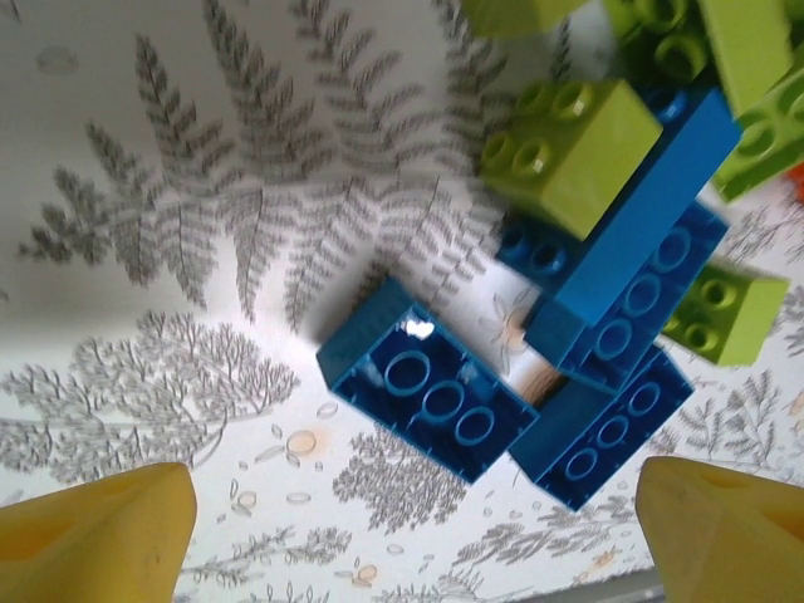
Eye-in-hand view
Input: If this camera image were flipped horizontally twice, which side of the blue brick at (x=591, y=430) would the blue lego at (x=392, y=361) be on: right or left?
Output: Left
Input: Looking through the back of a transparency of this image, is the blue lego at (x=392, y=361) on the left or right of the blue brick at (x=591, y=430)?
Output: Right
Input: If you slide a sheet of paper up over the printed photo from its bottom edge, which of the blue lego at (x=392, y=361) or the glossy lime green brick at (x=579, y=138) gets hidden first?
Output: The blue lego
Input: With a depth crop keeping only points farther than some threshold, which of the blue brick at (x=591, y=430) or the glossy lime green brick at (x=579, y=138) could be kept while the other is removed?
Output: The blue brick
